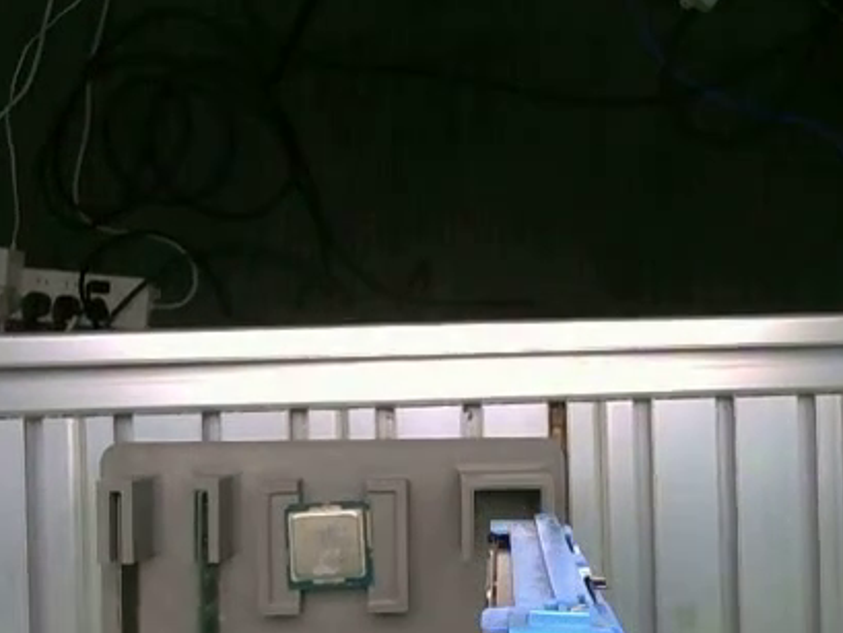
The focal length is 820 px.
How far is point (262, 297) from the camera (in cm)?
119.3
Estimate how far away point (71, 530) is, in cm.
36.8
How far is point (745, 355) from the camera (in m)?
0.386
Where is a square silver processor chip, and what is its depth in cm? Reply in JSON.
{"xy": [326, 535], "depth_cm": 35.4}
